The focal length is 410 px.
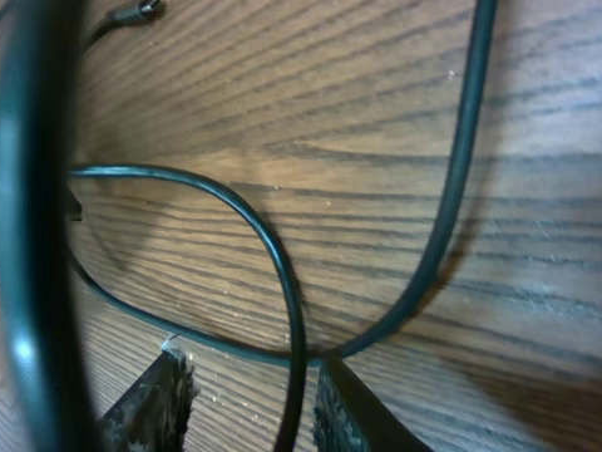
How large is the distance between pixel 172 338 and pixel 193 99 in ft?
0.34

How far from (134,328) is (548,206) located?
0.18 metres

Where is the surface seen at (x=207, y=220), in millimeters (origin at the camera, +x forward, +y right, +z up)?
(161, -38, 2)

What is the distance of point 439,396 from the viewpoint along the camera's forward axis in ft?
0.36

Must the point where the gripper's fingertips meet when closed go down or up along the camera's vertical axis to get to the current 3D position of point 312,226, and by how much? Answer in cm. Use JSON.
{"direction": "up", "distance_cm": 3.4}

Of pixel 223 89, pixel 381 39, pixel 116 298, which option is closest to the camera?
pixel 381 39

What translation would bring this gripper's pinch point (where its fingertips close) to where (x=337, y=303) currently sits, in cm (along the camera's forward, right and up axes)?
(3.2, 2.1, 1.1)

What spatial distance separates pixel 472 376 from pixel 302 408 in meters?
0.06

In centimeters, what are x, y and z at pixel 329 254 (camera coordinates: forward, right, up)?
(12.8, 0.8, -0.9)

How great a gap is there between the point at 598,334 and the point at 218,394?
12.3 cm

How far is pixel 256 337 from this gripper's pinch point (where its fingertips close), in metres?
0.05

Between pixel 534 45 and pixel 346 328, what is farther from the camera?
pixel 346 328

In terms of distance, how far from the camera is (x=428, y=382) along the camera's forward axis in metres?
0.11

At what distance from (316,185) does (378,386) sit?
62 mm

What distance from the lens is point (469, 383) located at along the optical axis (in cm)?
10.5

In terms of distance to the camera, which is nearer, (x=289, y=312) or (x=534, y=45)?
(x=534, y=45)

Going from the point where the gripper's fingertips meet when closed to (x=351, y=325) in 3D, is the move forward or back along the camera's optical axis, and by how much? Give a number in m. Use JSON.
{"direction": "forward", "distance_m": 0.030}

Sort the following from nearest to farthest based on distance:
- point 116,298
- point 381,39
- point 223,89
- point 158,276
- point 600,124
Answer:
1. point 600,124
2. point 381,39
3. point 223,89
4. point 158,276
5. point 116,298

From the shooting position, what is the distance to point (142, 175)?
0.19m

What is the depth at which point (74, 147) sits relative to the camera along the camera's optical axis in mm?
231

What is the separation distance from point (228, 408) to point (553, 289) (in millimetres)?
116

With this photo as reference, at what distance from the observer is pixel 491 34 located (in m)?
0.10

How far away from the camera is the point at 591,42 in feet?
0.30

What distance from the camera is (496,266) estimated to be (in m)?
0.10

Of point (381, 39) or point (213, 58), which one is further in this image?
point (213, 58)

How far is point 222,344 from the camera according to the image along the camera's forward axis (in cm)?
15.5

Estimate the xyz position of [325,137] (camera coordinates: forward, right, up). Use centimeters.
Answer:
(12.9, 0.7, 2.8)
